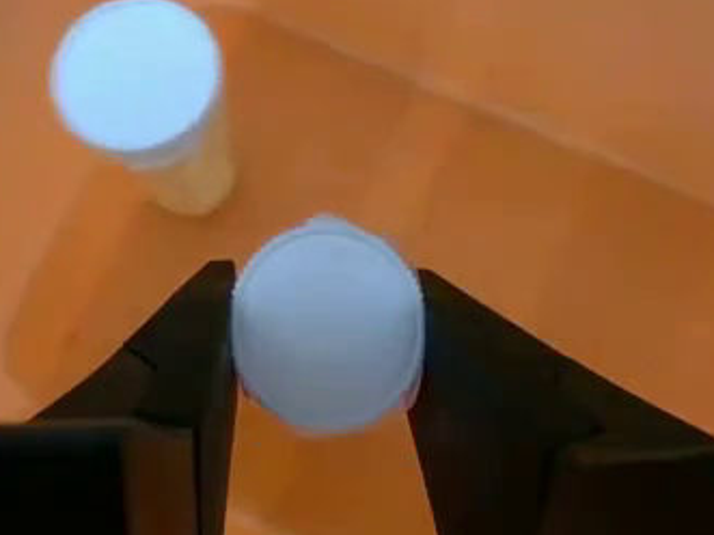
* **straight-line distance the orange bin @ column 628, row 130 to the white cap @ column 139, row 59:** 0.122 m
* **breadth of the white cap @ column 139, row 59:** 0.024 m
